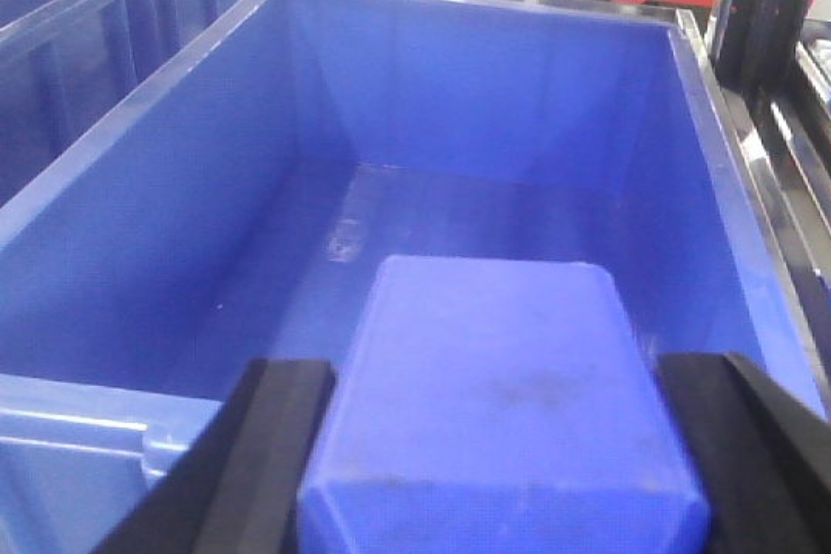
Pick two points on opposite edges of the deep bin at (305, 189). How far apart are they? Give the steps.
True size ≈ 36.1 cm
Opposite edges: (32, 183), (750, 200)
Apparent size = √((750 - 32)² + (200 - 183)²) = 718 px
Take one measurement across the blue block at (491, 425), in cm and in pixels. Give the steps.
True size ≈ 3.7 cm
Opposite edges: (323, 425), (672, 425)
Apparent size = 672 - 323 = 349 px
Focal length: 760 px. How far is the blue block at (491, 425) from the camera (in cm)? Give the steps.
Depth = focal length · true size / apparent size = 760 · 3.7 / 349 = 8.1 cm
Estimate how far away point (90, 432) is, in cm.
26.5
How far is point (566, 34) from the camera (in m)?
0.65
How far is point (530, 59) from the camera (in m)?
0.66
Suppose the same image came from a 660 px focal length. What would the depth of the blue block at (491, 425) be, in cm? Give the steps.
Depth = focal length · true size / apparent size = 660 · 3.7 / 349 = 7.0 cm
